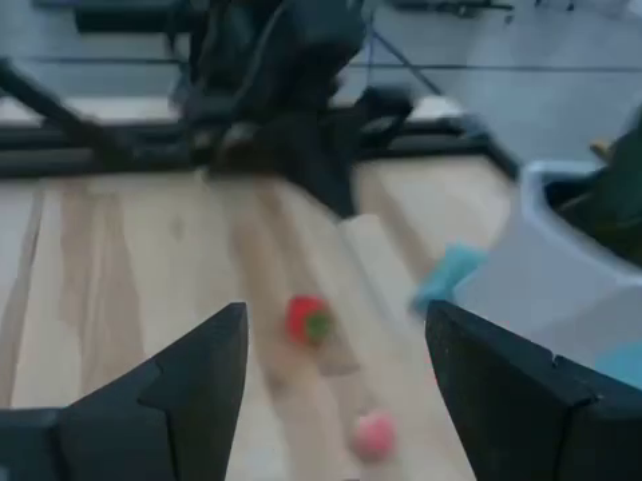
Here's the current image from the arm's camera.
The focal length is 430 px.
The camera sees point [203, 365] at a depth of 2.8 in.
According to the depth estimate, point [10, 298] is 13.6 in from the camera.
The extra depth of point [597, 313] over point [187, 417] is 9.7 in.
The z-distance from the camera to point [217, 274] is 16.0 in.
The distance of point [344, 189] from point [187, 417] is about 9.9 in.
